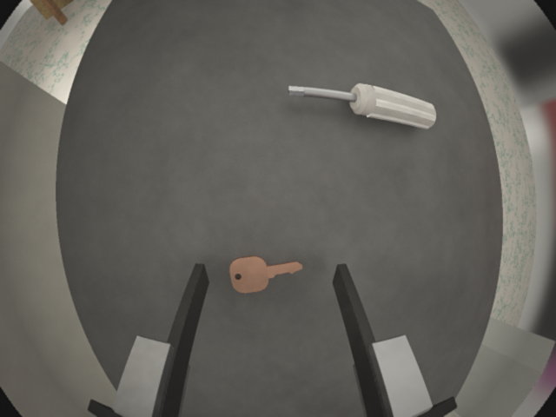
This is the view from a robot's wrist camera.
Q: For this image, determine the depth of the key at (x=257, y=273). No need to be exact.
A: 12 cm.
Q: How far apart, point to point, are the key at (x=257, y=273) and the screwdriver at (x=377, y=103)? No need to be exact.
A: 13 cm.
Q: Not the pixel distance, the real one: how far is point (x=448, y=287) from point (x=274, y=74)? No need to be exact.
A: 25 cm.
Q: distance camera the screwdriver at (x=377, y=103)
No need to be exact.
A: 11 cm.
